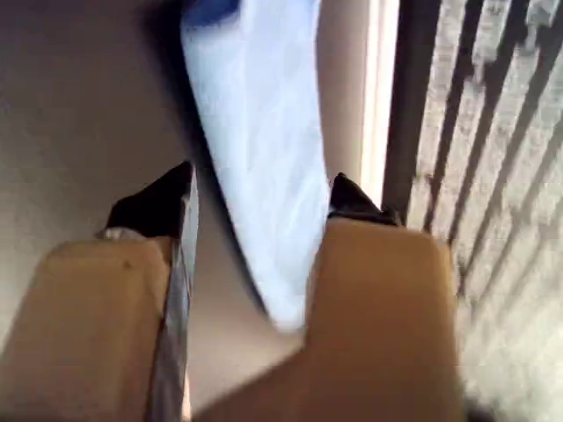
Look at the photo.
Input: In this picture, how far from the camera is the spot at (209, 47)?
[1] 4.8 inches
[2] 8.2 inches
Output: [2]
